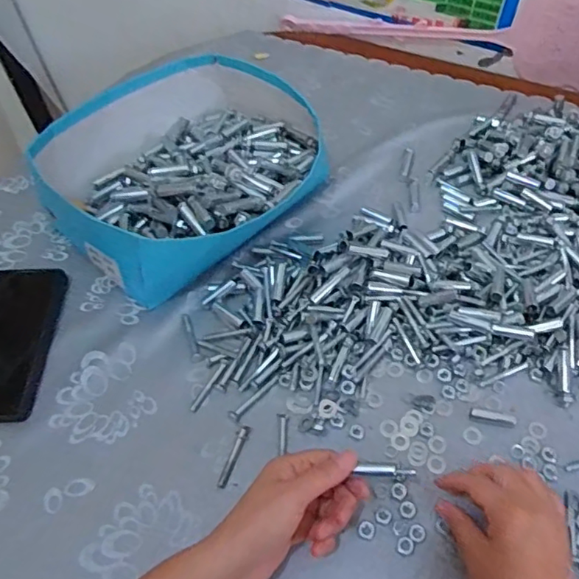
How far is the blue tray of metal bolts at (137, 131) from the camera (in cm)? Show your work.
Opposite edges: (67, 240), (287, 82)
Physical span ~ 31.3 cm
Apparent span = sqrt((287 - 67)**2 + (240 - 82)**2) = 271 px
Focal length ~ 550 px
Depth = focal length * physical span / apparent span = 550 * 31.3 / 271 = 63.5 cm
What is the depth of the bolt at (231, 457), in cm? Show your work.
Opposite edges: (246, 425), (218, 488)
Physical span ~ 5.9 cm
Apparent span = sqrt((246 - 218)**2 + (488 - 425)**2) = 69 px
Depth = focal length * physical span / apparent span = 550 * 5.9 / 69 = 47.0 cm
